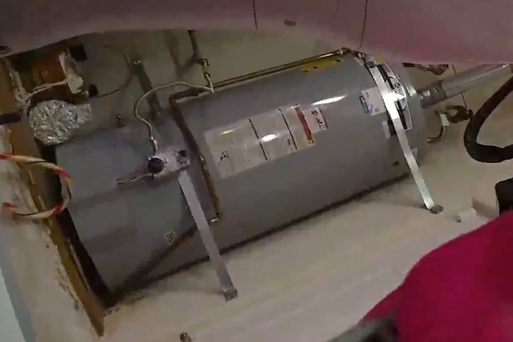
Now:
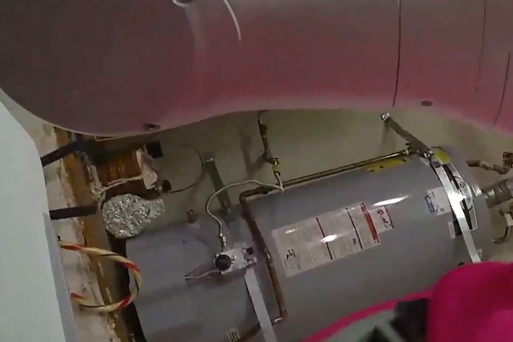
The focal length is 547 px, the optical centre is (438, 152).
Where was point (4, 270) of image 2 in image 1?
out of view
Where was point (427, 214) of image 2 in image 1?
[361, 115]
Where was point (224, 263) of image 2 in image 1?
[157, 166]
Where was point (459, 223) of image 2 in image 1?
[394, 123]
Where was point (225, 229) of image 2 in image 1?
[155, 132]
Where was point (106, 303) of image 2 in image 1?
[40, 211]
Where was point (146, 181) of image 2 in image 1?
[71, 85]
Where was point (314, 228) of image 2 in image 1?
[247, 129]
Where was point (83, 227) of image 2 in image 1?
[9, 134]
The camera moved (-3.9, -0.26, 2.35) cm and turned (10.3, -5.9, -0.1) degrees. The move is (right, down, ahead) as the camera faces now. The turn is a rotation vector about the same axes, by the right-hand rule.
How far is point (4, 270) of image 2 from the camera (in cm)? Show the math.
Same point in image 1: out of view, so can't triangulate
Depth ≈ 51.0 cm
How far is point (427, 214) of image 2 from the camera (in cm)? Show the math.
Same point in image 1: (361, 115)
Lens distortion: small
Corrected for the turn = (361, 115) rotated by (-10.3, 5.9, 0.1) degrees = (418, 214)
Disparity in x = 418 - 427 = -9 px, too small to triangulate
Depth ≈ 225.6 cm
